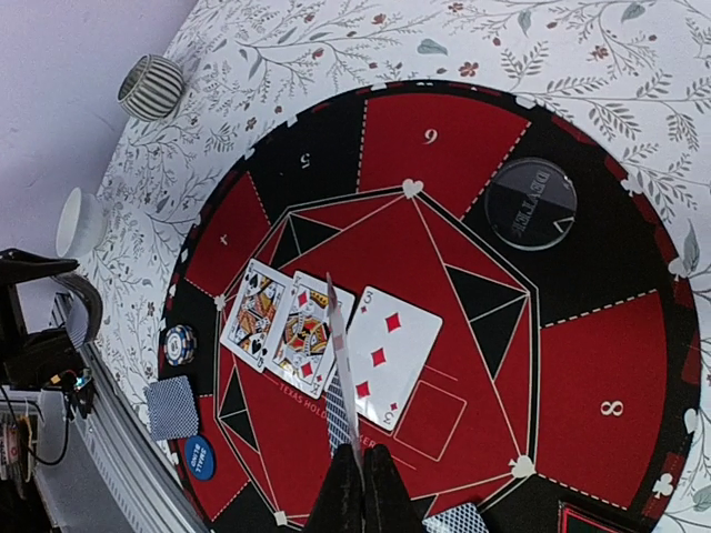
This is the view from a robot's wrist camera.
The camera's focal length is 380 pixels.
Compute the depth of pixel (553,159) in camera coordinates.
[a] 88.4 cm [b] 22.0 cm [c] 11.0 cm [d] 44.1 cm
[b]
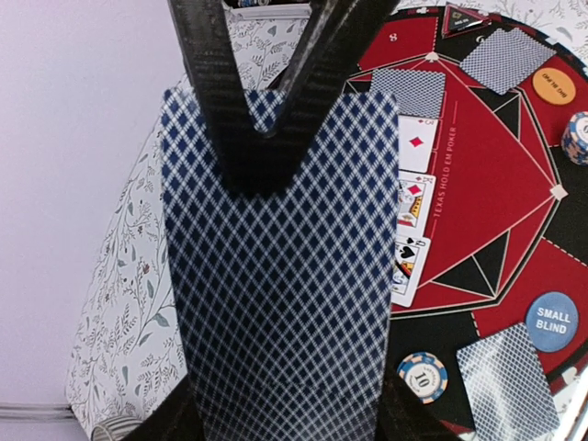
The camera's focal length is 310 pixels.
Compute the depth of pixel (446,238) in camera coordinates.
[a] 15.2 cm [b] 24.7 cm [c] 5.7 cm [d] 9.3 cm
[b]
